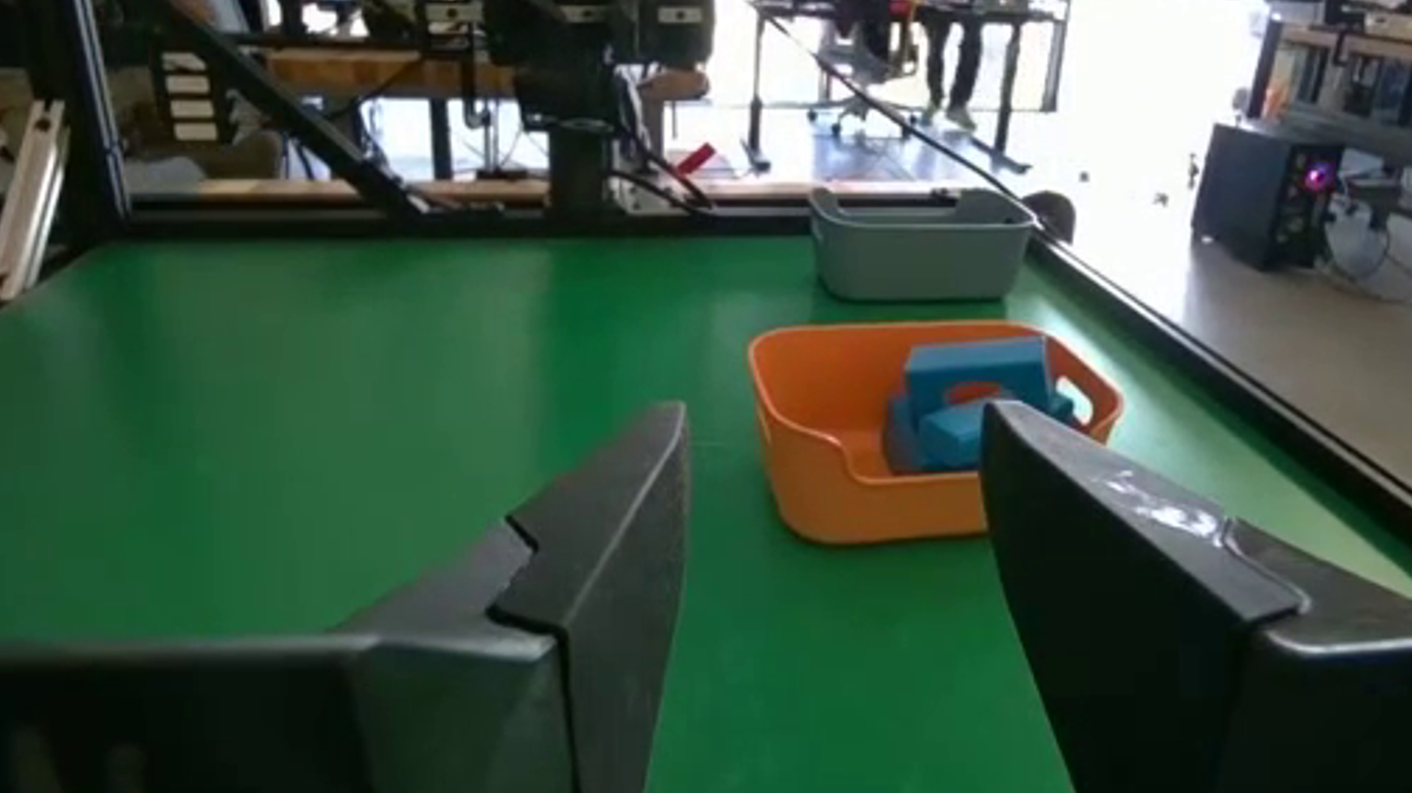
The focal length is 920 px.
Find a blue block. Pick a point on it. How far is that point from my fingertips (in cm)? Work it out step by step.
Where the fingertips would meet: at (858, 452), depth ≈ 10.9 cm
Blue block: at (1009, 362), depth ≈ 38.5 cm
Forward = object depth - fingertip depth = 38.5 - 10.9 = 27.6 cm
Right of the fingertips ≈ 9.1 cm
Down from the fingertips ≈ 0.9 cm
Straight-line distance = √(forward² + right² + down²) = √(27.6² + 9.1² + 0.9²) = 29.1 cm
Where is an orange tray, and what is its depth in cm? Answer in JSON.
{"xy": [827, 371], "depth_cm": 44.0}
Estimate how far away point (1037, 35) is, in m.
4.532
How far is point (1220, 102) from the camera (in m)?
4.392
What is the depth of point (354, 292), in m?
0.607
